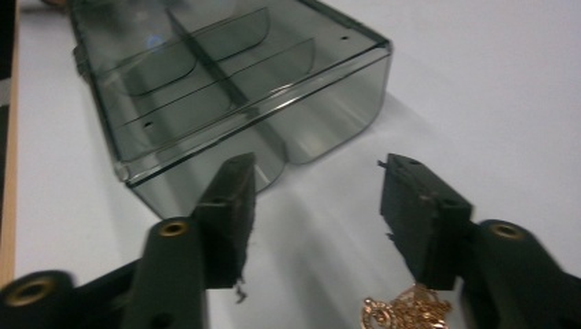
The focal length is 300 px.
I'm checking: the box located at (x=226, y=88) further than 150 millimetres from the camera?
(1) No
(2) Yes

(2)

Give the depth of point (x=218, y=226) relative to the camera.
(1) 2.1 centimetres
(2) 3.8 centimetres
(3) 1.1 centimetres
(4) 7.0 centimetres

(4)

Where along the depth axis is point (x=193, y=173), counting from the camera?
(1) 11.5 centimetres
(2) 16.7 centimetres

(1)

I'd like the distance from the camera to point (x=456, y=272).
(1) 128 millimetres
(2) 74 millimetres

(2)

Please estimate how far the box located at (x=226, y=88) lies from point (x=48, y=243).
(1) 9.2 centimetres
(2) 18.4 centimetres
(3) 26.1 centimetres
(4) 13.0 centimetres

(4)

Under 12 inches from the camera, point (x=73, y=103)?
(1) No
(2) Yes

(2)

